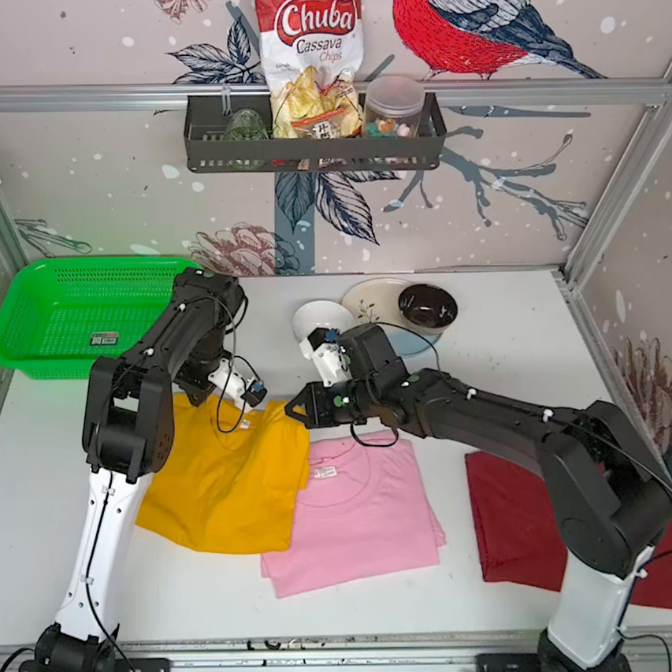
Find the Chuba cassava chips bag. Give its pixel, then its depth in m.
(310, 17), 0.802 m
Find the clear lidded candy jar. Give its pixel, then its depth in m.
(394, 102), 0.832 m
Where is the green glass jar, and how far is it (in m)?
(242, 122), 0.915 m
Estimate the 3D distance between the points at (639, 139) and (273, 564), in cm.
95.2
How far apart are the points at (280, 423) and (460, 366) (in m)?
0.400
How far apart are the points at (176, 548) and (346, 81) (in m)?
0.760
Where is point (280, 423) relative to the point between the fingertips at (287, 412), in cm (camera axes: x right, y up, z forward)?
-1.1, -1.6, -0.6
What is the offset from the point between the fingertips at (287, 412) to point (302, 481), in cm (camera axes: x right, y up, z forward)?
2.3, -10.6, -1.6
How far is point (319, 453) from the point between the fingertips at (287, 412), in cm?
11.4
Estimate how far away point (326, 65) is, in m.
0.856
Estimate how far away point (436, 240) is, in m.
1.240
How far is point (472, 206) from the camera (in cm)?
118.8
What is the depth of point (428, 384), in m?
0.696
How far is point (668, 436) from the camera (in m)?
1.001
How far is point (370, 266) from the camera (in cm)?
126.4
